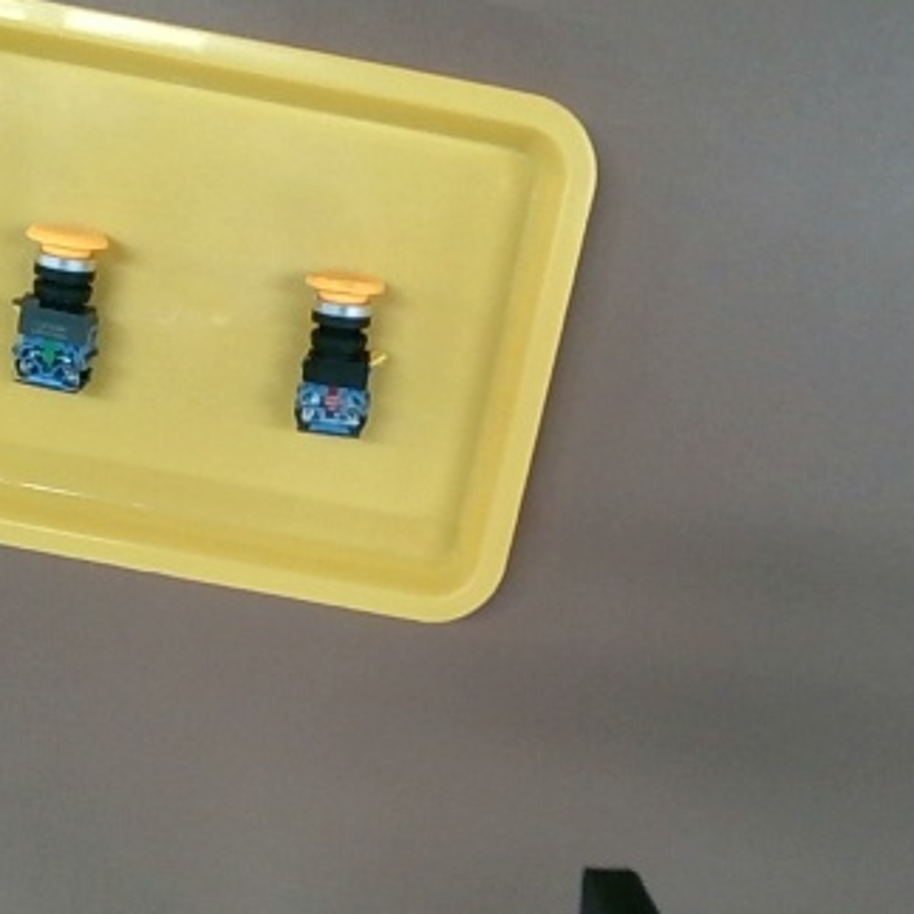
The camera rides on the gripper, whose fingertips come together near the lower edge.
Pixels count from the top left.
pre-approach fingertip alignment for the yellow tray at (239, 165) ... 3.7 cm to the left and 17.9 cm up
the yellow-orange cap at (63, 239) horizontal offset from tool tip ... 12.3 cm to the left
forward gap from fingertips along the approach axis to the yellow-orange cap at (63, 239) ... 39.2 cm
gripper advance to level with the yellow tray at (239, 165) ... 40.2 cm
